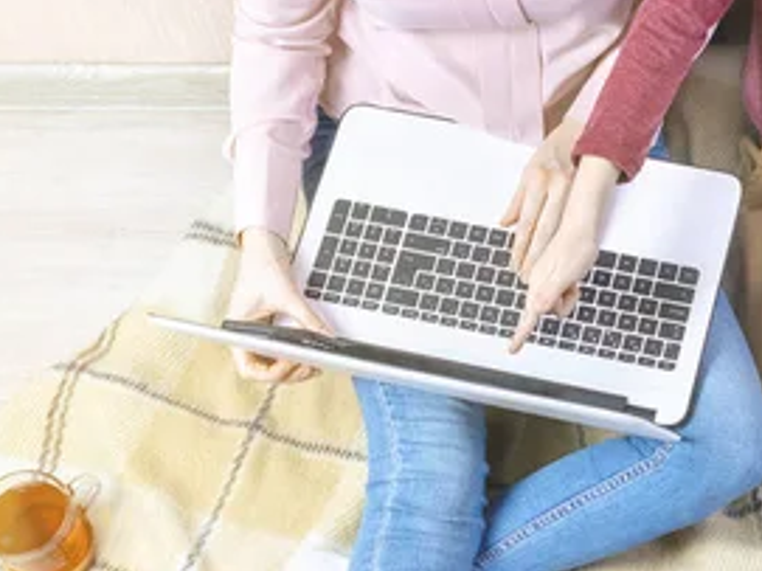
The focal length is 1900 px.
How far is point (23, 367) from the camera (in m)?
1.853
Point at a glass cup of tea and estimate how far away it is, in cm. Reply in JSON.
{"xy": [37, 527], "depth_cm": 168.9}
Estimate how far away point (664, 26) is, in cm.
153.0
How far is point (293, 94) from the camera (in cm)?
159.5
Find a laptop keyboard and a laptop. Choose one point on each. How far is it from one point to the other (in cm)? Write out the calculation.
Laptop keyboard: pixel (493, 291), depth ≈ 155.0 cm
Laptop: pixel (468, 293), depth ≈ 154.9 cm
Difference across the image ≈ 2.1 cm
Depth difference = 155.0 - 154.9 = 0.1 cm
Total distance = √(difference across the image² + depth difference²) = √(2.1² + 0.1²) = 2.1 cm
